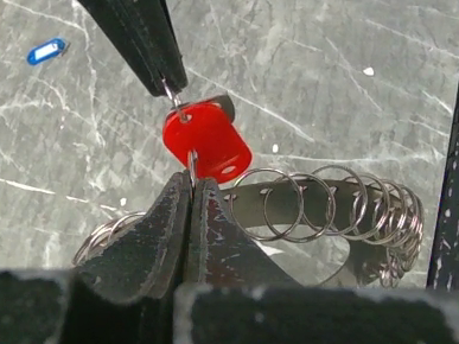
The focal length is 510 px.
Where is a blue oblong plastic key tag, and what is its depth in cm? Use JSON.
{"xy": [46, 51], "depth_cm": 58.9}
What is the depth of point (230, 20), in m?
0.529
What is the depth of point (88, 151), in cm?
50.0
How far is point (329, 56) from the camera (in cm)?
46.8
